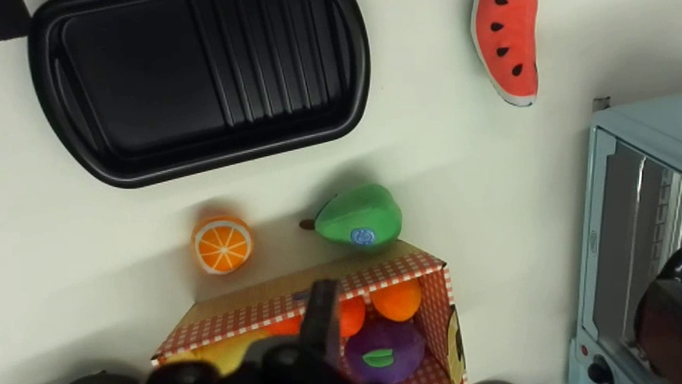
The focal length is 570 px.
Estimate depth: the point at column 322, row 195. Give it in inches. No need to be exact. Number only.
22
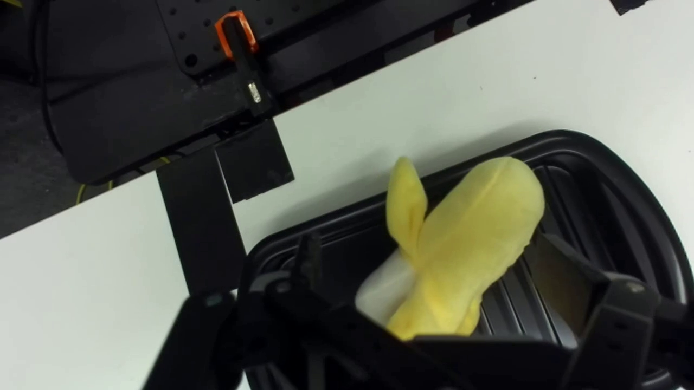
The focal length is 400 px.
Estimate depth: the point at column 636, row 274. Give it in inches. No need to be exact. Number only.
9
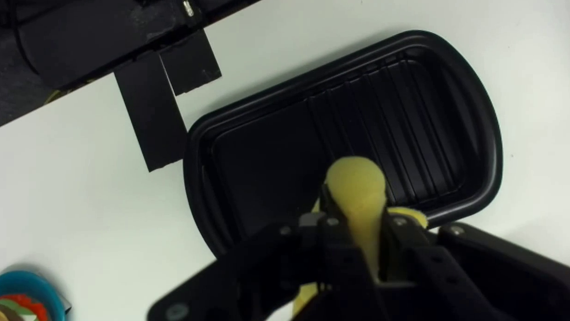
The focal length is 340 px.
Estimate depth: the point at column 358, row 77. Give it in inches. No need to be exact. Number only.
12
